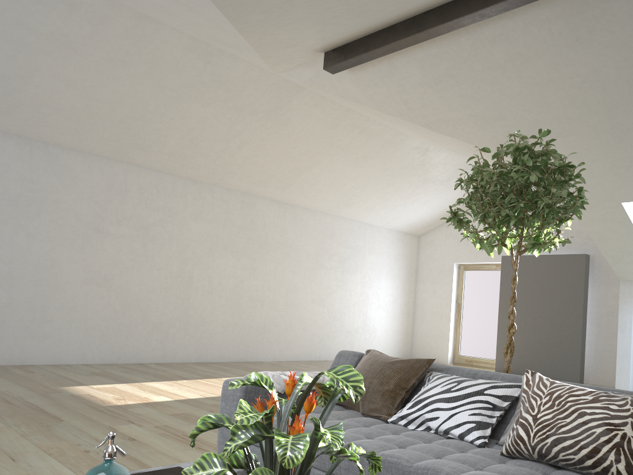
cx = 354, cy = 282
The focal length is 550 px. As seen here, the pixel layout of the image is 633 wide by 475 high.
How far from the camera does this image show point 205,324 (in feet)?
28.0

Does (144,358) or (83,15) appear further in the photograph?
(144,358)

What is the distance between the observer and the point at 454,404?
245cm

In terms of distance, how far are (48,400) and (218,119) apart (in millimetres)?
4048

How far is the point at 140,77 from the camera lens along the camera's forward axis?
20.2 ft

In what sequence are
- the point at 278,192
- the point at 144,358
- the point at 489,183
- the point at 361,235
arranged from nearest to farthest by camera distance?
the point at 489,183, the point at 144,358, the point at 278,192, the point at 361,235

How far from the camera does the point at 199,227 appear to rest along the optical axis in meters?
8.43

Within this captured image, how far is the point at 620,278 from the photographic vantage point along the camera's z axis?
8328mm

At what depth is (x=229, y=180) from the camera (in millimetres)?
8566

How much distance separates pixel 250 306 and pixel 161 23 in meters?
4.71

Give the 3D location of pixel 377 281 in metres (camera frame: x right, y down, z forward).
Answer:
(0.48, -0.04, 11.42)

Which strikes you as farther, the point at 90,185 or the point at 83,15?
the point at 90,185

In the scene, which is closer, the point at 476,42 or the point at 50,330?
the point at 476,42

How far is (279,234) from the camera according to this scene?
9.56 meters

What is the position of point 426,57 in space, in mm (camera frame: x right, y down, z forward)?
(717, -2256, 5484)

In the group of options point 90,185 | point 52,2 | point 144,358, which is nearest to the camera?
point 52,2

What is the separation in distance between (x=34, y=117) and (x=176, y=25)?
2364 mm

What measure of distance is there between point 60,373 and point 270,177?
419 cm

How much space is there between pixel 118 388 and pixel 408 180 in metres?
6.09

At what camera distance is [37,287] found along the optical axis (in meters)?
6.83

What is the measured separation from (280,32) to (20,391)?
12.9 feet

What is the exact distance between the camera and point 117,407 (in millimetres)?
4587

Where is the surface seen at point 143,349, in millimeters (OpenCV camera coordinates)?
(-3007, 942, 7828)
